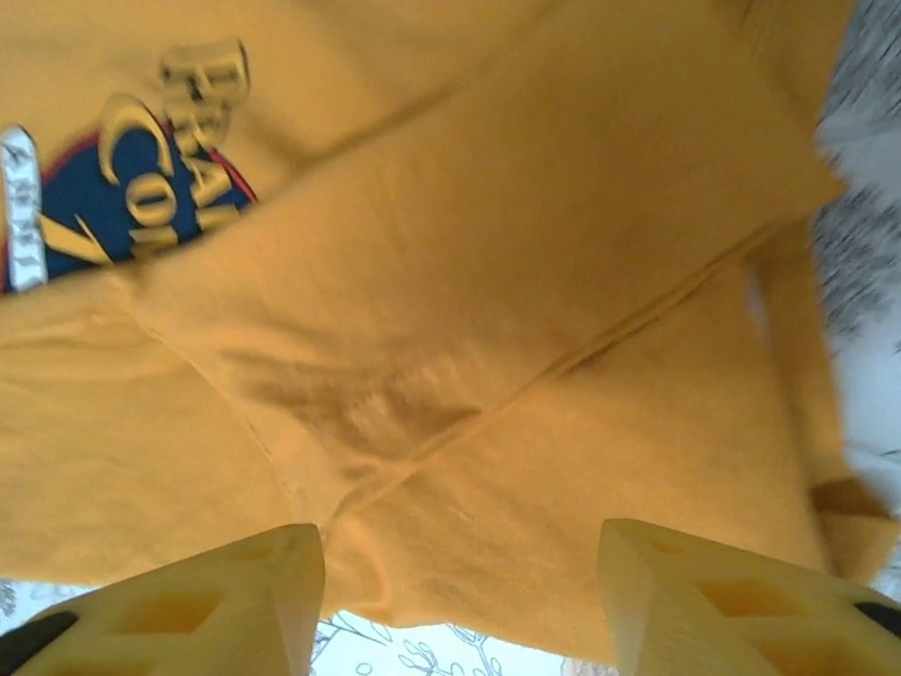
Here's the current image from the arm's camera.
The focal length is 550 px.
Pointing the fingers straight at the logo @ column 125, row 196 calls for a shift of 12.8 cm left and 3.2 cm up.
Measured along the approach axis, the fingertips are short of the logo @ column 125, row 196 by 14.8 cm.
